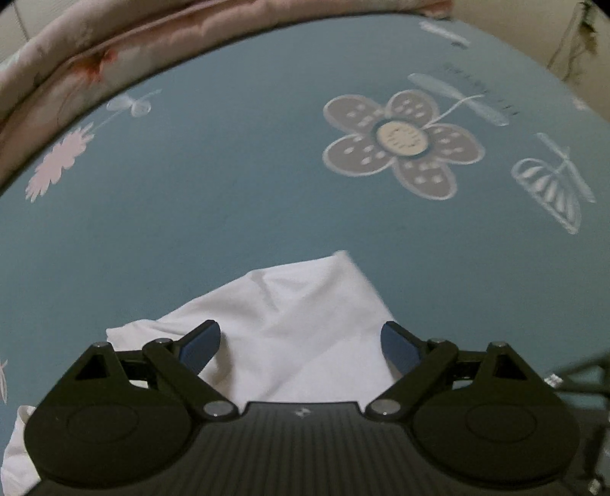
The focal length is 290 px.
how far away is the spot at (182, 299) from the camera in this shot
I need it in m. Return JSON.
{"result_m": 0.187}

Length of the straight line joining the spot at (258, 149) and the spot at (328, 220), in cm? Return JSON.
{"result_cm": 10.2}

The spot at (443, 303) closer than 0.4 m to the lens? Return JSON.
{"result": true}

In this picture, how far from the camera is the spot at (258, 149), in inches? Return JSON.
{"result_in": 9.9}

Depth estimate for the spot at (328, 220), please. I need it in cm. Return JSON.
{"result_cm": 21.2}

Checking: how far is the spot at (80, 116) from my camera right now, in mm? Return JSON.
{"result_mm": 331}

